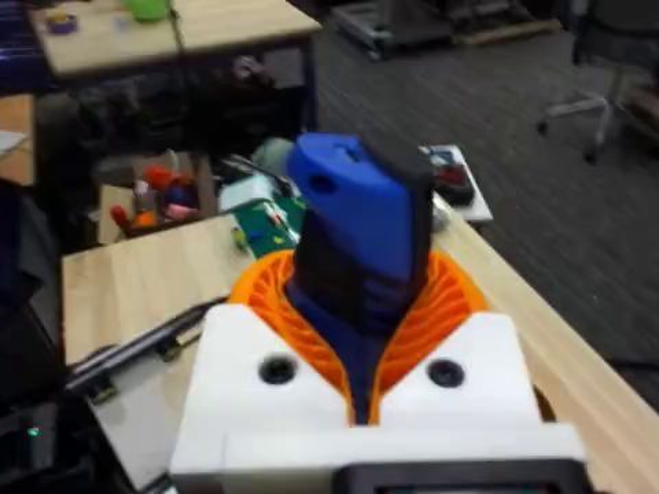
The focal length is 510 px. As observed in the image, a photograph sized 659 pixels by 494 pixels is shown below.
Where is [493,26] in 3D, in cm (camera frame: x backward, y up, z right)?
(-558.7, 247.3, 184.1)

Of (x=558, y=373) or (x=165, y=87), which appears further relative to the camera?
(x=165, y=87)

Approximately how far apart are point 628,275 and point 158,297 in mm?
2444

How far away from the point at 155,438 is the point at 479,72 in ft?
16.059

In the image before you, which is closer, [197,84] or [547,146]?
[197,84]

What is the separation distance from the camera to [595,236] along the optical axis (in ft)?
9.130

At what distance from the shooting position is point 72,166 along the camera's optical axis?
2.583 metres

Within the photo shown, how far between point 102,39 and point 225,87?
0.689 metres

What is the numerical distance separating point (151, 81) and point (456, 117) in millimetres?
2252

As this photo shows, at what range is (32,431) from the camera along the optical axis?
51.2cm

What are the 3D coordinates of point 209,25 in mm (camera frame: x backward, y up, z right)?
(-2564, 1119, -604)

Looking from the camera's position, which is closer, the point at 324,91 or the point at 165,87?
the point at 165,87

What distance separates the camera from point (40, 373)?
1.569 m

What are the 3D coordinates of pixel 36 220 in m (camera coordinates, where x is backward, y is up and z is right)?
(-1.579, 0.082, -0.891)

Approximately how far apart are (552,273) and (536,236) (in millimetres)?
302

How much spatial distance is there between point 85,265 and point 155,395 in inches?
24.76

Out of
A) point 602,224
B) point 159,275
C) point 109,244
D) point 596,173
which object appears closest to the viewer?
point 159,275

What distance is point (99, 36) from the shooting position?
2.376 metres

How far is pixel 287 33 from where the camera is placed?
2513 millimetres

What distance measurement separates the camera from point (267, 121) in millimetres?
2736

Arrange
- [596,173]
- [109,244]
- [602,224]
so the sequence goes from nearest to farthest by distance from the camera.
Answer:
1. [109,244]
2. [602,224]
3. [596,173]

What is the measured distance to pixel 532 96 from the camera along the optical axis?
423.4 cm

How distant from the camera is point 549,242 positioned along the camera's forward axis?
2.749 metres
